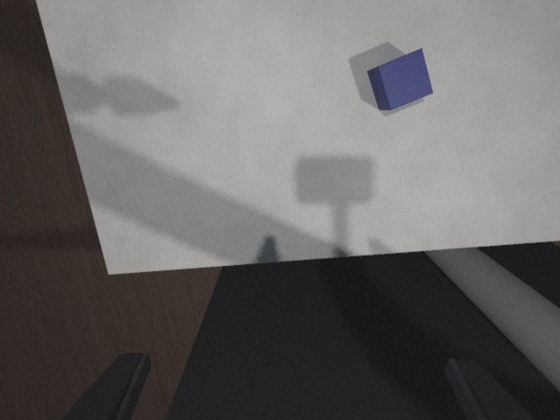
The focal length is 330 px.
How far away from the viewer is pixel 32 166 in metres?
1.199

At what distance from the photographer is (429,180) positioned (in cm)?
37.8

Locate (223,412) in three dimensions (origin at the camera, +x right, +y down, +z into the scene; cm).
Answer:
(-9.8, 35.1, 58.0)

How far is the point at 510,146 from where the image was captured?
1.202ft

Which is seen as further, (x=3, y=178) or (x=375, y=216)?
(x=3, y=178)

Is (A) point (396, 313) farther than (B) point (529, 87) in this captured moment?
Yes

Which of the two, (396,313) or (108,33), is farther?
(396,313)

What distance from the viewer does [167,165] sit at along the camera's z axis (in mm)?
375

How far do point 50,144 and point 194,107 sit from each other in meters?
1.094

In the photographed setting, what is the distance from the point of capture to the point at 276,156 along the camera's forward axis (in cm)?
37.1

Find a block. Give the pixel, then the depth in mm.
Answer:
[401, 80], 309 mm

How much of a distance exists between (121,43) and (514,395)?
0.769 meters

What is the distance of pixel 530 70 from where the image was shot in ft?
1.127

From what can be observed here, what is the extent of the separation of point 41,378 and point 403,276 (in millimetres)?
1603

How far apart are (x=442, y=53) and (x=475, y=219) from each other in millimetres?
188

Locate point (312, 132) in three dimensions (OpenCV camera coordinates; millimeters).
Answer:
(36, -84, 364)

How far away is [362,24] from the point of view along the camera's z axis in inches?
13.07

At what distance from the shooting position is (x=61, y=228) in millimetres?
1269
